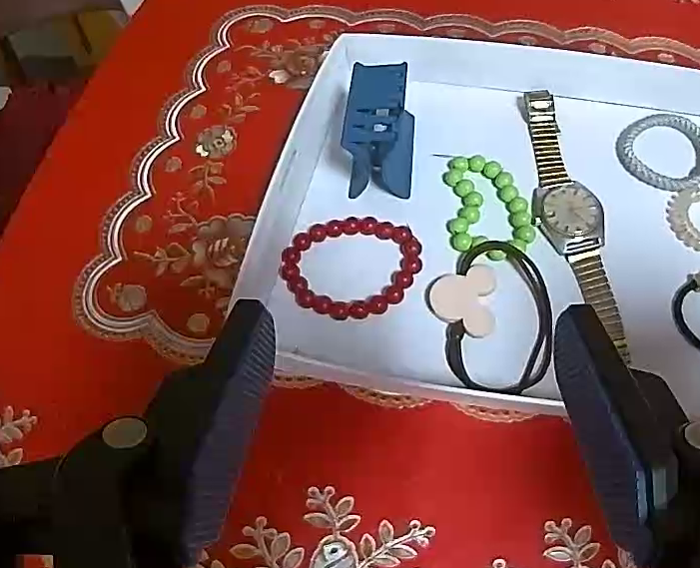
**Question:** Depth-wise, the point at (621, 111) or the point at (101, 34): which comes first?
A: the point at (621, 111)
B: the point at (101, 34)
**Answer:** A

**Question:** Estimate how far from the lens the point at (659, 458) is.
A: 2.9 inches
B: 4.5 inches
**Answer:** A

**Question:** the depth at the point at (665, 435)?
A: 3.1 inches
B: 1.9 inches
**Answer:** A

